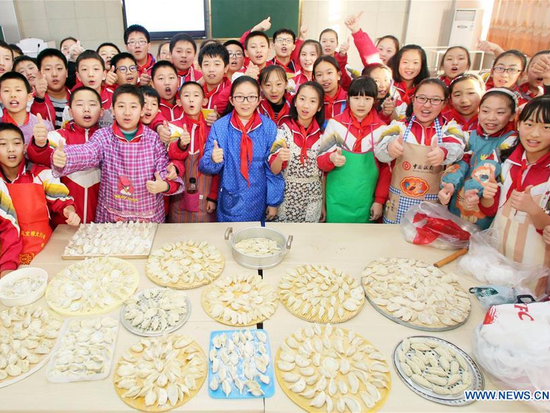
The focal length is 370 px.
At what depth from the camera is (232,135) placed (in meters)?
2.20

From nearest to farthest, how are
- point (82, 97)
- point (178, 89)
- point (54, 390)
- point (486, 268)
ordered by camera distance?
point (54, 390) < point (486, 268) < point (82, 97) < point (178, 89)

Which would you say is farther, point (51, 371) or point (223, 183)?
point (223, 183)

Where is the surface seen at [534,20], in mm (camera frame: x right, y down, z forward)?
(3040, -2180, 4364)

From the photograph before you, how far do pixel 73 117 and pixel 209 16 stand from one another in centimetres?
398

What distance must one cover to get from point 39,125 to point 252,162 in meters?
1.15

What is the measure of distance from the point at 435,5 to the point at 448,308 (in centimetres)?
533

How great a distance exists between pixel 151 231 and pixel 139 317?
599 mm

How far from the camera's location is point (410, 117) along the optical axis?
2.20 meters

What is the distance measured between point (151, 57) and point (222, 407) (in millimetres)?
3349

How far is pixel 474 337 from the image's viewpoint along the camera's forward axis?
1.23 meters

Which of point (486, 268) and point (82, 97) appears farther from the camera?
point (82, 97)

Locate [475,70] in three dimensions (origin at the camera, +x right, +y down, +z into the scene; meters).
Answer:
(2.88, -1.95, 5.34)

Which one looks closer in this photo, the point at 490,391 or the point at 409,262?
the point at 490,391

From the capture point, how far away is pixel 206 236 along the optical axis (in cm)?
185

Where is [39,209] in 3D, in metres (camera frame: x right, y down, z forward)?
(-1.17, 0.01, 1.82)

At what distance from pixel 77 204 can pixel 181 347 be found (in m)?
1.36

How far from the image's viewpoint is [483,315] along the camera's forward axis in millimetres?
1402

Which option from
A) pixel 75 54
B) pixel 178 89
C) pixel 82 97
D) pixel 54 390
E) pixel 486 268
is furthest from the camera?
pixel 75 54

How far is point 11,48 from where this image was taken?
10.2 feet

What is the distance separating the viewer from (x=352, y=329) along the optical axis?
1329 millimetres

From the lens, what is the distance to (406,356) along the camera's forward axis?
1.21m

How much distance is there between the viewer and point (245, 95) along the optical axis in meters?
2.08
